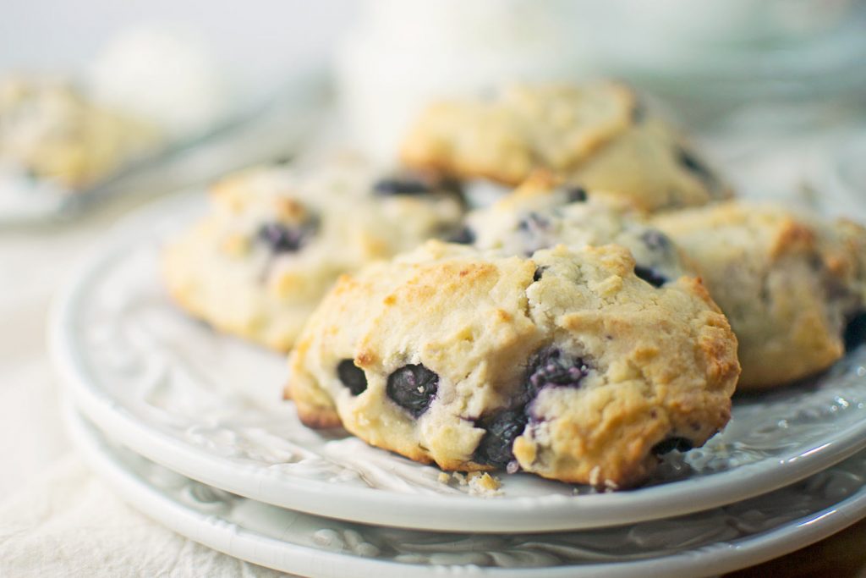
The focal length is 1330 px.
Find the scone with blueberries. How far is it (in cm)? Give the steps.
Location: (518, 362)
Edge pixels: (293, 352), (737, 372)
Size in the image = √((737 - 293)² + (372 - 352)²) = 444 px
True size ≈ 8.4 cm
Depth = focal length × true size / size in the image = 1330 × 8.4 / 444 = 25.2 cm
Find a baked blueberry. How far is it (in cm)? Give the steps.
Location: (554, 371)
Edge pixels: (527, 376), (586, 365)
Size in the image = √((586 - 527)² + (376 - 365)²) = 60 px
True size ≈ 1.1 cm
Depth = focal length × true size / size in the image = 1330 × 1.1 / 60 = 24.4 cm
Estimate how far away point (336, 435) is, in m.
0.277
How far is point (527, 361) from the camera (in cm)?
25.1
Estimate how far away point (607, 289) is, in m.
0.258
